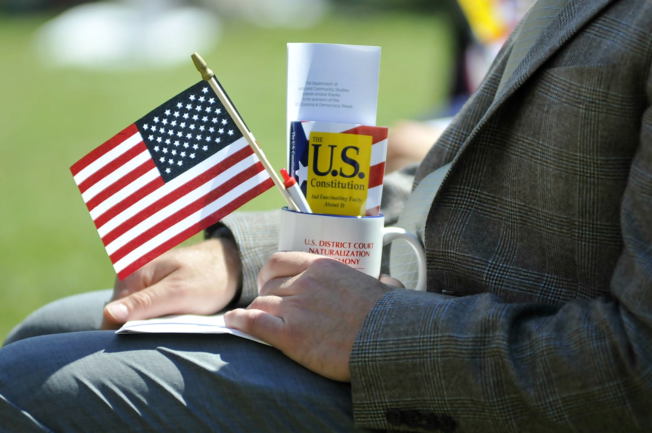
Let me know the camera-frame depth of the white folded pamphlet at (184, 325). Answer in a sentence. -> The distance between the lens and the white folded pamphlet at (184, 325) is 0.803 meters.
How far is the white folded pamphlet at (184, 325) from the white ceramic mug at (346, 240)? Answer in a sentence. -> Going straight from the white folded pamphlet at (184, 325) to the white ceramic mug at (346, 240) covers 0.145 meters.
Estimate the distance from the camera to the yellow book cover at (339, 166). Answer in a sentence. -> Judging by eye, the yellow book cover at (339, 166) is 0.796 meters from the camera.
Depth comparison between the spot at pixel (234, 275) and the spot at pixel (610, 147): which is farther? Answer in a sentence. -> Of the spot at pixel (234, 275) and the spot at pixel (610, 147), the camera is farther from the spot at pixel (234, 275).
